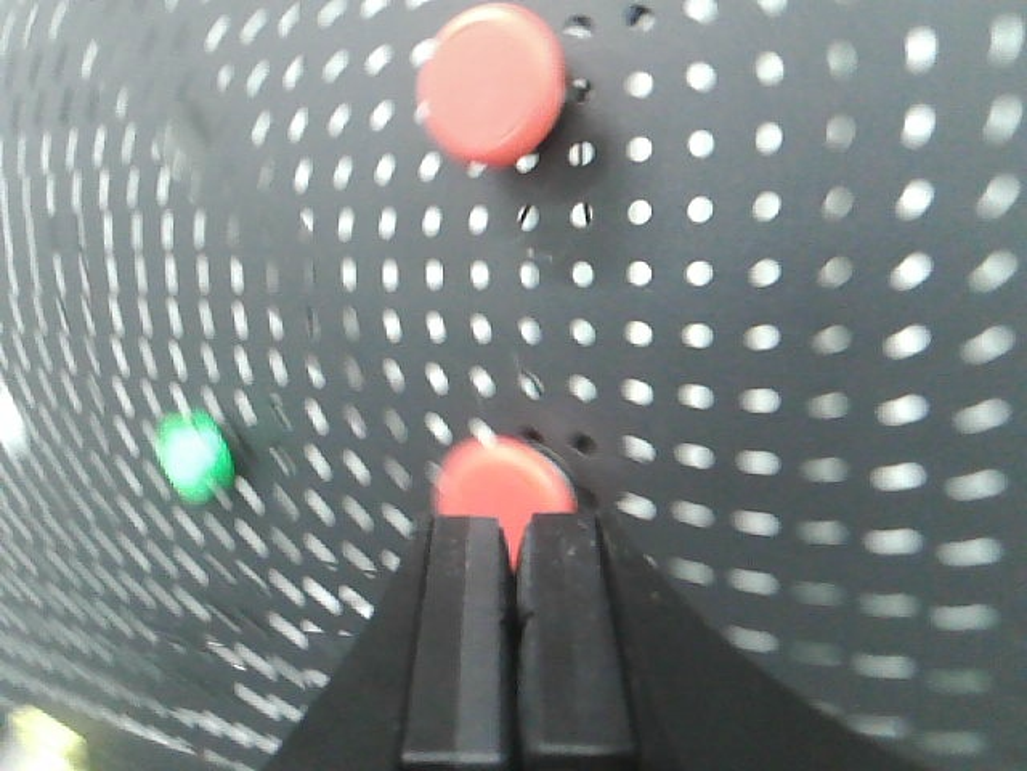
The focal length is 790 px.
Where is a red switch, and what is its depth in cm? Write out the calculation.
Pixel: (493, 81)
Edge pixels: (433, 57), (559, 115)
Size in pixels = √((559 − 433)² + (115 − 57)²) = 139 px
Real size ≈ 3.4 cm
Depth = focal length × real size / size in pixels = 790 × 3.4 / 139 = 19.3 cm
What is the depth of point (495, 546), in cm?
9.8
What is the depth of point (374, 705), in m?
0.07
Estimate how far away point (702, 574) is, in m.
0.21
